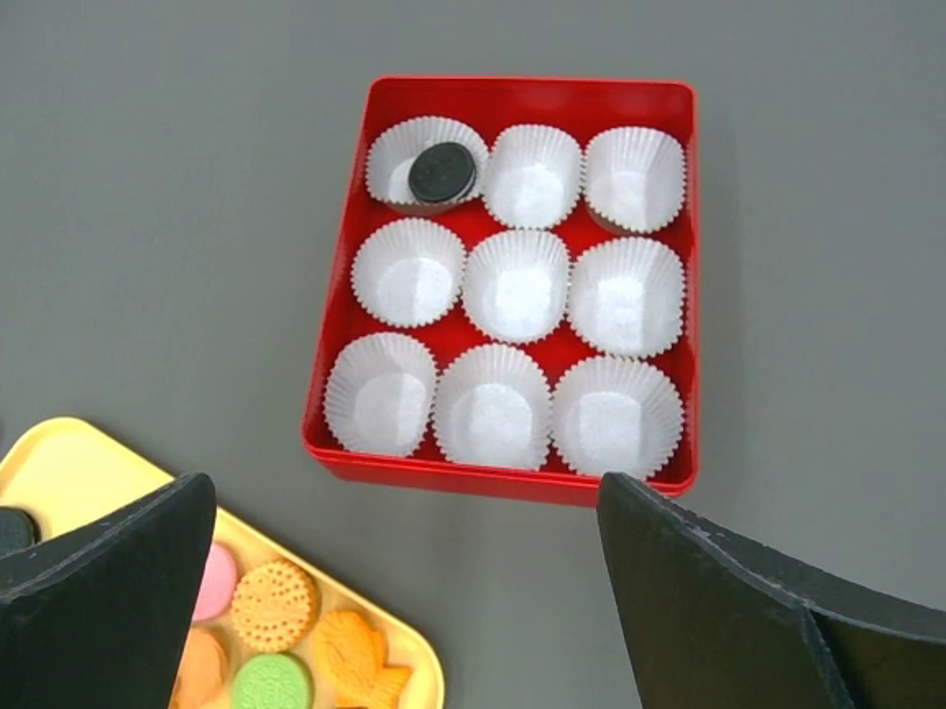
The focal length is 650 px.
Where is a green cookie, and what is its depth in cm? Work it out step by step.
Position in the image: (273, 698)
Edge pixels: (232, 697), (311, 697)
Apparent span = 311 - 232 = 79 px
Physical span ≈ 4.3 cm
Distance = focal length · physical span / apparent span = 650 · 4.3 / 79 = 35.4 cm
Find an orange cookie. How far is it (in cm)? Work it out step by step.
Position in the image: (276, 598)
Edge pixels: (241, 638), (306, 573)
Apparent span = √((306 - 241)² + (638 - 573)²) = 92 px
Physical span ≈ 4.9 cm
Distance = focal length · physical span / apparent span = 650 · 4.9 / 92 = 34.6 cm
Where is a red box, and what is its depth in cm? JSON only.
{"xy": [582, 107], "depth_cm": 41.3}
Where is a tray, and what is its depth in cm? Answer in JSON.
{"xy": [64, 471], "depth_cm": 40.4}
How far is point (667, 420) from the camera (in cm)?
35.2
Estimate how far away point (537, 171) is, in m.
0.429
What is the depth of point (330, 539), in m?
0.374
